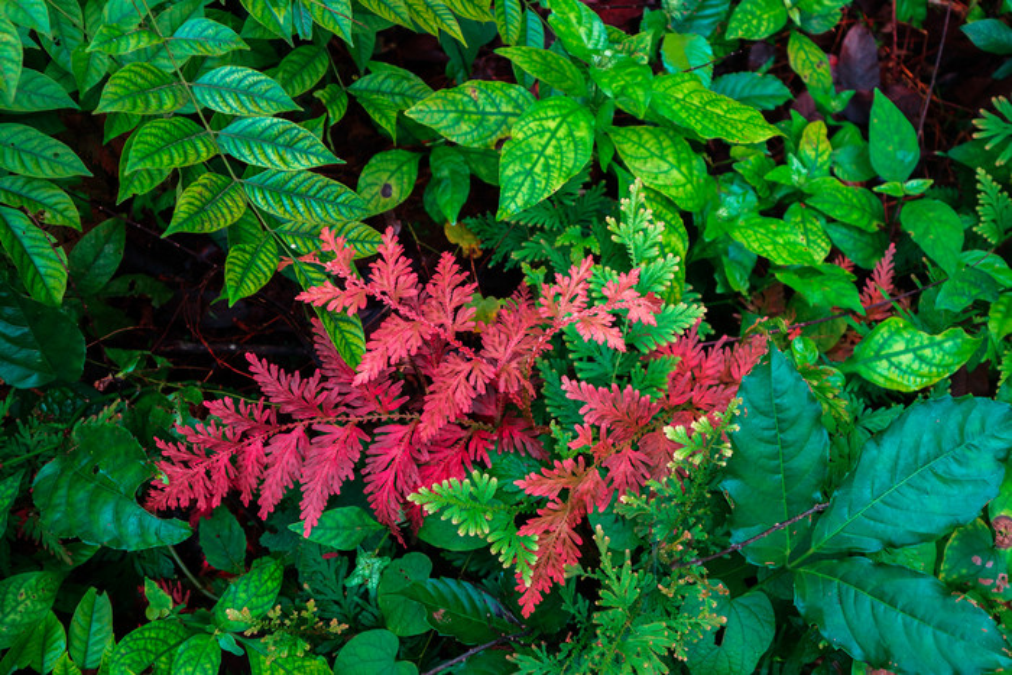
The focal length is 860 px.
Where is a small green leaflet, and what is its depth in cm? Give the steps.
Pixel: (473, 112)
Endpoints: (408, 116), (534, 101)
Size in pixels = √((534 − 408)² + (116 − 101)²) = 127 px
Physical size ≈ 7.6 cm
Distance from the camera = focal length × physical size / size in pixels = 860 × 7.6 / 127 = 51.5 cm
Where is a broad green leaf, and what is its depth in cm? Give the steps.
Pixel: (774, 460)
Endpoints: (768, 564), (782, 356)
Size in pixels = √((782 − 768)² + (564 − 356)²) = 208 px
Physical size ≈ 10.5 cm
Distance from the camera = focal length × physical size / size in pixels = 860 × 10.5 / 208 = 43.4 cm
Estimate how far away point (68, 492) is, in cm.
49.0
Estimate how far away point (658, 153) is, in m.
0.528
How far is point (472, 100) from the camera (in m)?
0.519
